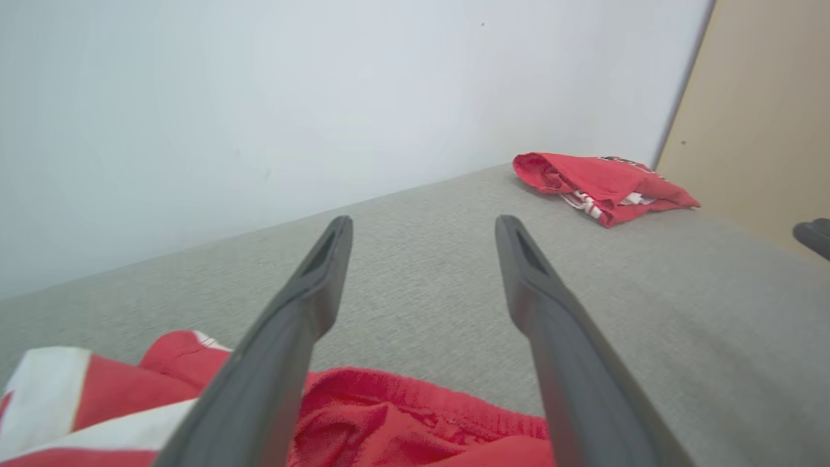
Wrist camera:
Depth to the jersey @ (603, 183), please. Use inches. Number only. 17
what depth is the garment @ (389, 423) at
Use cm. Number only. 16
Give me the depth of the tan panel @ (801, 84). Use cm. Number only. 83
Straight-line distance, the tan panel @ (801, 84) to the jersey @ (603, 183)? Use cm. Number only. 87
